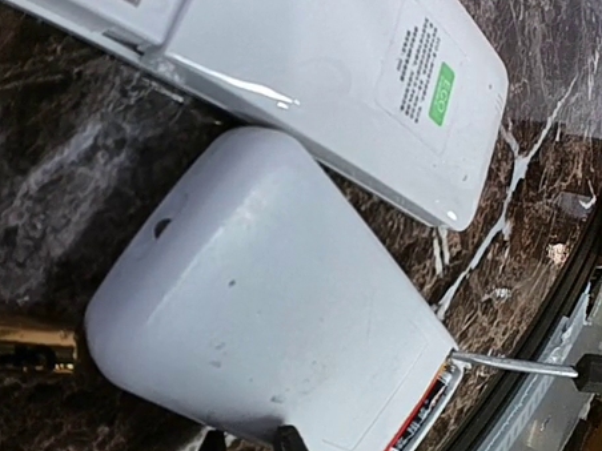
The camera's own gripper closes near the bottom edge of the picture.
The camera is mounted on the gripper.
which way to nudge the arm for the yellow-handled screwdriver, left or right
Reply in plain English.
With the gripper as reference, the yellow-handled screwdriver sits to the right.
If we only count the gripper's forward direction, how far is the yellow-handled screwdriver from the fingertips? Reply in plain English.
Measured along the approach axis, the fingertips are short of the yellow-handled screwdriver by 14 mm.
